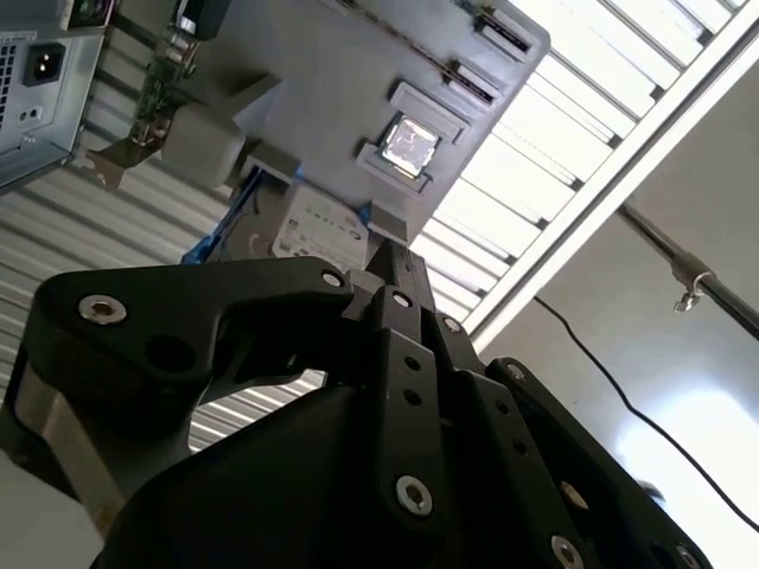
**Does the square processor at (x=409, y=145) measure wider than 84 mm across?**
no

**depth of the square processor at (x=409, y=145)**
333 mm

